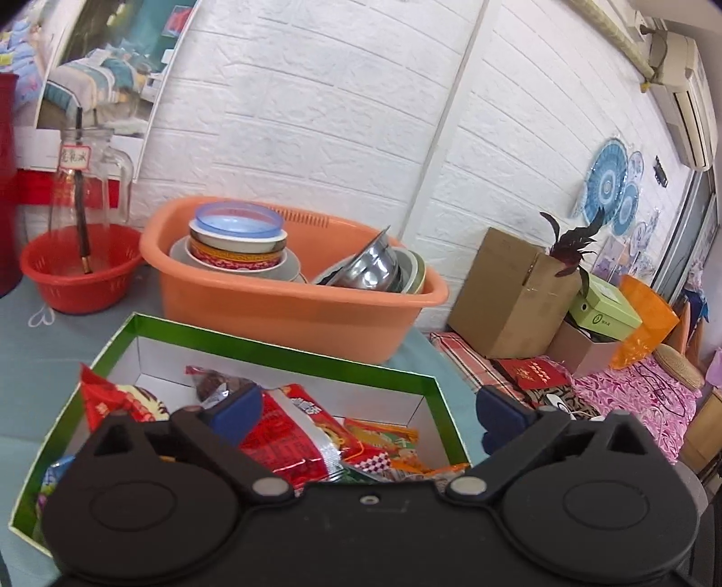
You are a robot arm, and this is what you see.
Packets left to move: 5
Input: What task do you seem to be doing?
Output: I seem to be handling snack packets in a box, either picking them up or putting them in.
Input: Depth estimate for the point at (548,120), please. Give it in mm. Roughly is fine. Digits only.
Output: 596
Input: What distance is the point at (123,302) from the camera at? Give it in mm. Roughly is fine. Digits only.
Output: 336
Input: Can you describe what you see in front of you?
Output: A green-rimmed box holding colorful snack packets sits on a table, with black gripper parts in front of it. Behind it are a large orange tub of bowls, a red basket and a glass pitcher against a white brick-patterned wall. On the right are cardboard boxes, a patterned pink cloth and blue decorative plates on the wall.
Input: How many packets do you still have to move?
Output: 5 packets
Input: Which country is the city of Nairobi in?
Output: Kenya
Input: How far is the red basket at (82,281) from me, looking through this camera? Give it in mm. Roughly is fine. Digits only.
Output: 247
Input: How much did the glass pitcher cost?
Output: I can't tell what the pitcher cost from this photo.
